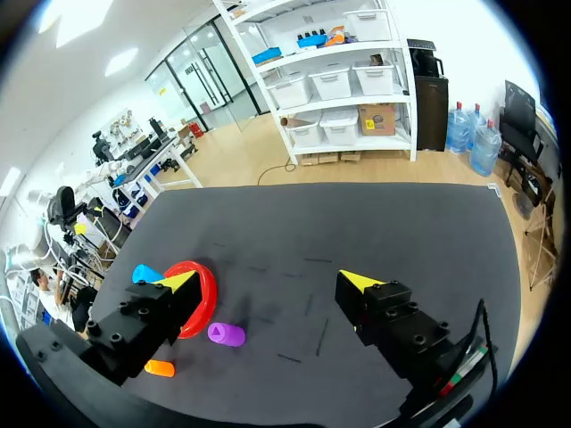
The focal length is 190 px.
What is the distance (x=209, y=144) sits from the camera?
3.234m

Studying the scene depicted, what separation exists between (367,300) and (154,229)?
2.319 feet

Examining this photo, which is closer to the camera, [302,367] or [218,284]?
[302,367]

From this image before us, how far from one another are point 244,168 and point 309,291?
6.271 ft

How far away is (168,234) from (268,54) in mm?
1343

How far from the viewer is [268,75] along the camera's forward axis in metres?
1.342

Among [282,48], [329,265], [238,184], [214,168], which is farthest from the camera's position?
[214,168]

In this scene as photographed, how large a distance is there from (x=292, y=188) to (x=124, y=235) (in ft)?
7.420

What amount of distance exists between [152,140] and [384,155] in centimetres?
224.9

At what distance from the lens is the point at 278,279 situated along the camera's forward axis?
293 mm

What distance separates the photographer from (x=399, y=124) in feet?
4.165

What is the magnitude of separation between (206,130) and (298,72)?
3369mm

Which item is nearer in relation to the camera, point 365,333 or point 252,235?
point 365,333

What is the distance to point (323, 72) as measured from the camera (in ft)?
3.315

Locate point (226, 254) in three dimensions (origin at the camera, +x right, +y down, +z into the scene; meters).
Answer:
(-0.101, 0.096, 0.375)

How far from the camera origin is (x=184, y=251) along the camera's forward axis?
1.419ft

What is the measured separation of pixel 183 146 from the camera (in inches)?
128.78

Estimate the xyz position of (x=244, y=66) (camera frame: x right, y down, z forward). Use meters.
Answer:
(-0.570, -2.710, 2.815)

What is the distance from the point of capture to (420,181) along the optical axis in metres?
1.065

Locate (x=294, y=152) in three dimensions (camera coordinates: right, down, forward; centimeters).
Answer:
(17.7, -50.0, 161.4)

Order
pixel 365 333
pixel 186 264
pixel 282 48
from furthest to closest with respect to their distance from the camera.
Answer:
pixel 282 48
pixel 186 264
pixel 365 333

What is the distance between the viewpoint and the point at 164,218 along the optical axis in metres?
0.602

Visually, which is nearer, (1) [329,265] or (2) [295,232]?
(1) [329,265]
